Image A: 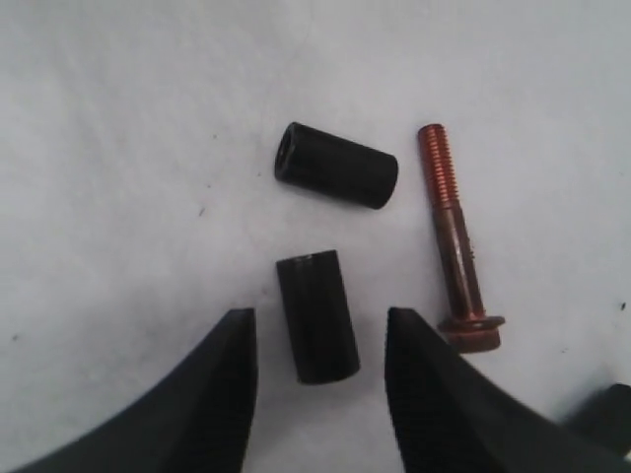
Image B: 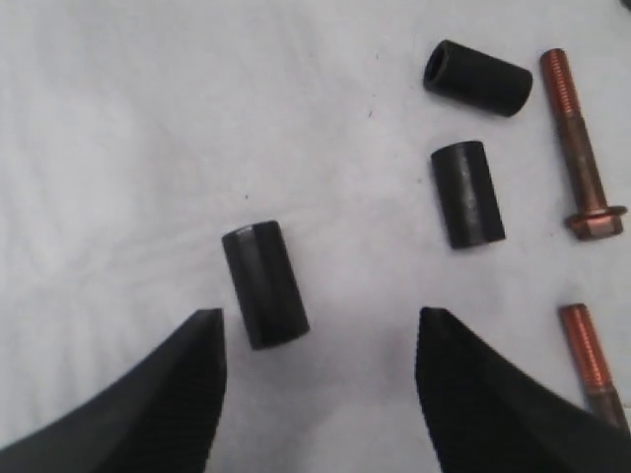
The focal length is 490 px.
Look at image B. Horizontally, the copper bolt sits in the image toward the right.
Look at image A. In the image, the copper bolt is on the right.
